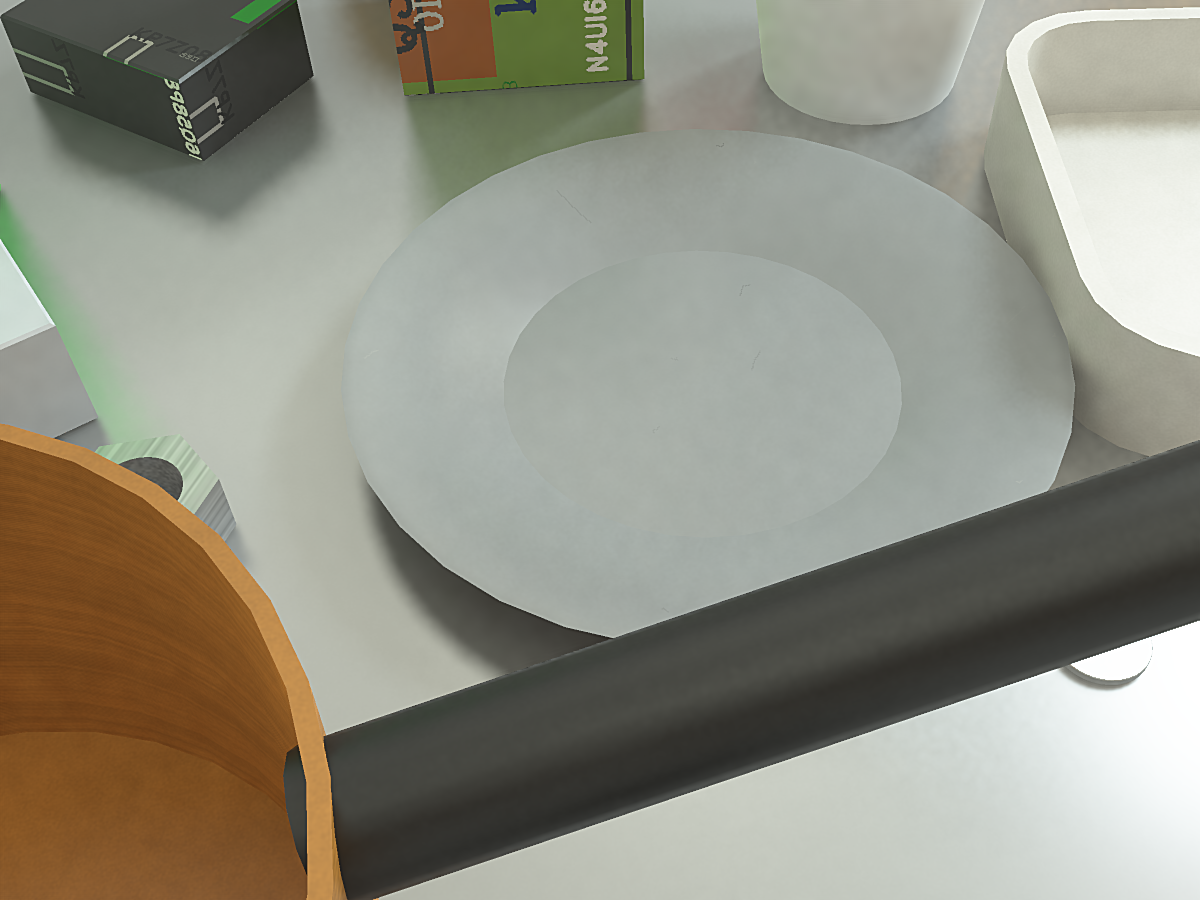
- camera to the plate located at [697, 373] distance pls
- 0.337 meters
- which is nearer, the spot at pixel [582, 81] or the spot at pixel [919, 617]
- The spot at pixel [919, 617]
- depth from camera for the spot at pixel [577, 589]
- 0.281 meters
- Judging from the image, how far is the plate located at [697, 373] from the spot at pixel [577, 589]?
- 0.080 meters
